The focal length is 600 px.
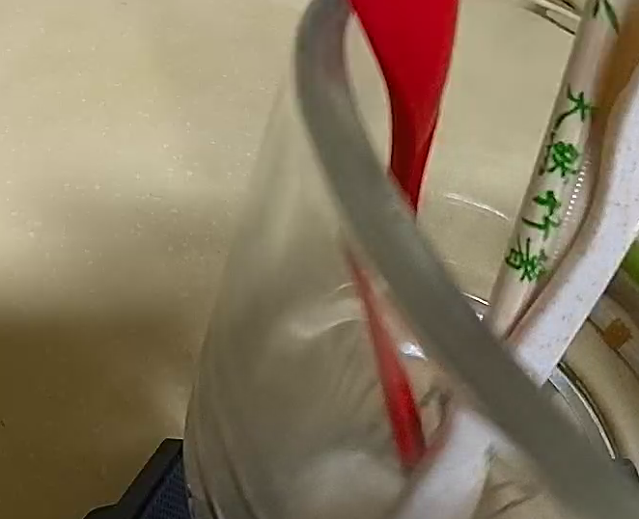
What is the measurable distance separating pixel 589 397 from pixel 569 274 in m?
0.122

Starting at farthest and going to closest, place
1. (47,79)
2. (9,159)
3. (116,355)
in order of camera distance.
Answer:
(47,79), (9,159), (116,355)

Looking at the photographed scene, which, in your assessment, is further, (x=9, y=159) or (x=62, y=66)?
(x=62, y=66)

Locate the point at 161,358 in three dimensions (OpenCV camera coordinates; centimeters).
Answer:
(-3.9, 2.4, 14.0)

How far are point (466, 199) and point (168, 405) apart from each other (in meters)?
0.146

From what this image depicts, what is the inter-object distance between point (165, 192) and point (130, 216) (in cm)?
1.5

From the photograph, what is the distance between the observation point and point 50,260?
0.479 feet

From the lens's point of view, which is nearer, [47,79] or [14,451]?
[14,451]

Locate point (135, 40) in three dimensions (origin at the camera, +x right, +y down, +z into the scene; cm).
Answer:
(-7.7, -8.8, 22.2)

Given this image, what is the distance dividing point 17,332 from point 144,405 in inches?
1.44

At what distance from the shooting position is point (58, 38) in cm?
20.8

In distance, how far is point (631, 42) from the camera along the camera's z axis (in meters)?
0.064

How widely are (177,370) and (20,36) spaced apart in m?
0.156

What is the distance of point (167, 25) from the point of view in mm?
237

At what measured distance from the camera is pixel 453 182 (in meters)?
0.232

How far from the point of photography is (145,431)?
127 mm

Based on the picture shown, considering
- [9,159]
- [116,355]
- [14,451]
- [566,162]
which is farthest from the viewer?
[9,159]

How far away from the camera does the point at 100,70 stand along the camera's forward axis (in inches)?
7.99

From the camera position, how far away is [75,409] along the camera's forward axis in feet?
0.406

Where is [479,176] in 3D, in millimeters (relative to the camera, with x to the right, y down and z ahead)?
(67, -36, 243)

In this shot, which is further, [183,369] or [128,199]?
[128,199]

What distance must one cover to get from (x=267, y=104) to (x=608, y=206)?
17.0 cm

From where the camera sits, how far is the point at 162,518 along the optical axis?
9.3 cm
